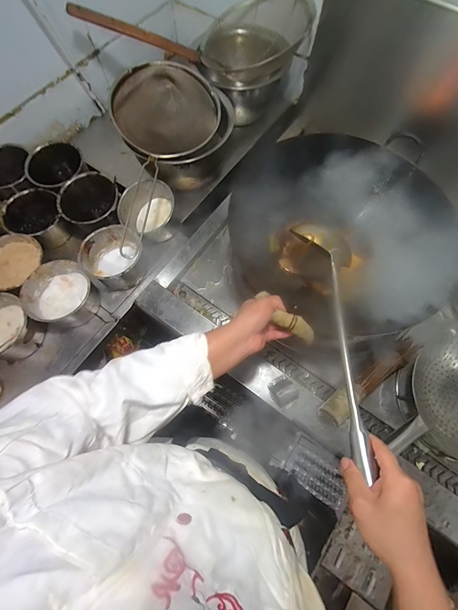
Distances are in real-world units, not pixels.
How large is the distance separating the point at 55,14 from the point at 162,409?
3.261ft

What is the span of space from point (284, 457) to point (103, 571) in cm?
132.4

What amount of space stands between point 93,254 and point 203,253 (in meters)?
0.29

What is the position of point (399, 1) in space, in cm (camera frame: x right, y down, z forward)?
(48.7, -86.9, 79.5)

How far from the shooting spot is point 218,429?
132.3 centimetres

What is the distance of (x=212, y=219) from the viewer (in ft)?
2.64

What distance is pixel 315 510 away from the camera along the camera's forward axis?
4.114 feet

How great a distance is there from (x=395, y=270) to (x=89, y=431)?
0.56m

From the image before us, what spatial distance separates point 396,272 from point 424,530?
40.2 cm

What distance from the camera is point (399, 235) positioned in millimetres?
520

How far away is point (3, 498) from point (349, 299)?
1.925 feet

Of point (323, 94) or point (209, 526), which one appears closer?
point (209, 526)

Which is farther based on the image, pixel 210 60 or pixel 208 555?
pixel 210 60

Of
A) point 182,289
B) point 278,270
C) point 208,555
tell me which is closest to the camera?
point 208,555

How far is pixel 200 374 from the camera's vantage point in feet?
1.26

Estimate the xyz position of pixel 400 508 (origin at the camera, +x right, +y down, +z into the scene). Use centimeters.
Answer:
(18.0, 21.4, 29.2)

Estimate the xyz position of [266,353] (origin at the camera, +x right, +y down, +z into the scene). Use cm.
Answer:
(9.6, 12.5, 72.1)

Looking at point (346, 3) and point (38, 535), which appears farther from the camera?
point (346, 3)

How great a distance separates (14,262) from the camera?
72.4 centimetres

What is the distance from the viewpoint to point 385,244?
0.53m

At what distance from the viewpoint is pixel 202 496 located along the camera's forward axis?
292 millimetres

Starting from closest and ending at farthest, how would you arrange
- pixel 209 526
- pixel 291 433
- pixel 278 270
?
1. pixel 209 526
2. pixel 278 270
3. pixel 291 433

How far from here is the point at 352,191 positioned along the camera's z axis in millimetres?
555
